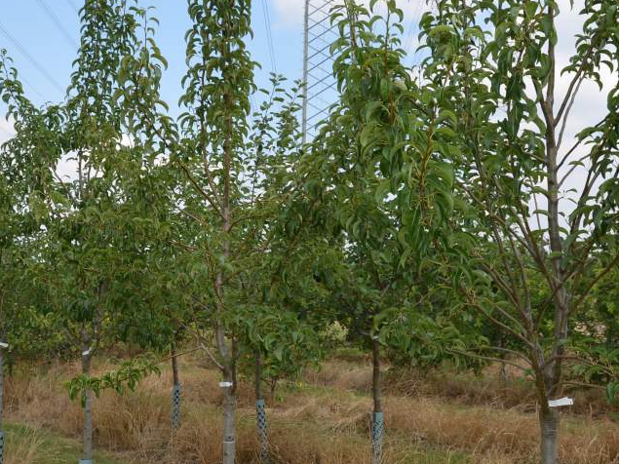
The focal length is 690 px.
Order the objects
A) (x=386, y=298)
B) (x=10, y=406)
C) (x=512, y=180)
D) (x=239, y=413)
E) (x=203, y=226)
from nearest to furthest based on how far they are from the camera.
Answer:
(x=512, y=180)
(x=203, y=226)
(x=386, y=298)
(x=239, y=413)
(x=10, y=406)

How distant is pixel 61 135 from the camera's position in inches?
273

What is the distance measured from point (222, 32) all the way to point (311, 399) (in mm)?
10495

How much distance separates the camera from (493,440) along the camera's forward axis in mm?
10764

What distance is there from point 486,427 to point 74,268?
7854 millimetres

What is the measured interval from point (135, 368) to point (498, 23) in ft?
9.85

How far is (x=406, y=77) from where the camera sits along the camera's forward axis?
2.97m

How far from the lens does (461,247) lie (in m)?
3.32

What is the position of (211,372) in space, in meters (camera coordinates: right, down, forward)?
(-2.50, 3.56, 17.11)

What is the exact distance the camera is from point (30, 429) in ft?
40.7

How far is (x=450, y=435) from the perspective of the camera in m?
11.2

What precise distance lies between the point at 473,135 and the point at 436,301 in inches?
130

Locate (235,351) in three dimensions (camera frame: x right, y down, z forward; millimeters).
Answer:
(-503, 805, 4590)

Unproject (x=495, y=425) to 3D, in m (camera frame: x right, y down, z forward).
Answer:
(2.91, 3.07, 11.21)

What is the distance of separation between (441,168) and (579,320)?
10525 millimetres

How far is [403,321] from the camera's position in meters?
3.69

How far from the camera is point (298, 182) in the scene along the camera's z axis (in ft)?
13.7

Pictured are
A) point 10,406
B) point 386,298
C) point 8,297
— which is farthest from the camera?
point 10,406

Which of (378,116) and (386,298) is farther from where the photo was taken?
(386,298)

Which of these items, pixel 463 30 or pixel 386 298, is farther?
pixel 386 298

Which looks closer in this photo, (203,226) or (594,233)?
(594,233)

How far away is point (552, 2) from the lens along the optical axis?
133 inches

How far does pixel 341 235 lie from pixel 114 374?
6.32 feet
